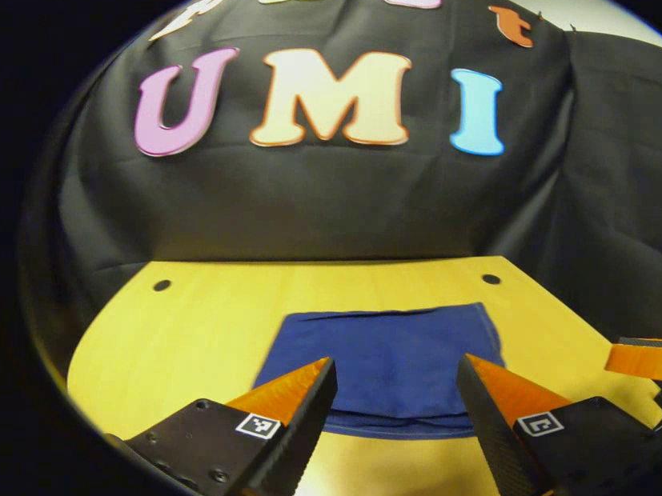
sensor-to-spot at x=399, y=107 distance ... 0.444 meters
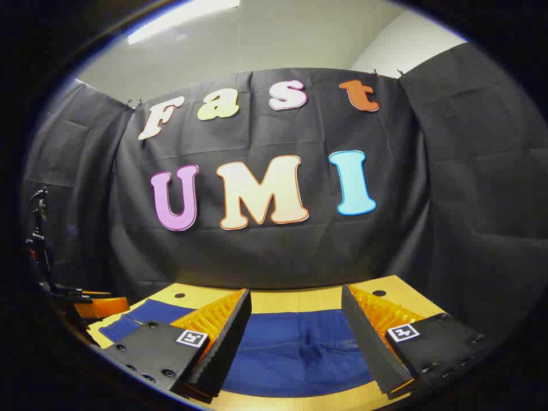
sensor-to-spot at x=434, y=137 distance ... 0.589 meters
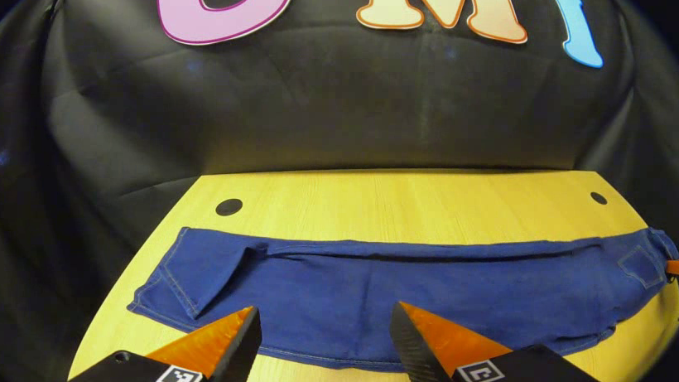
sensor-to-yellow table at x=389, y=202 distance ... 0.383 meters
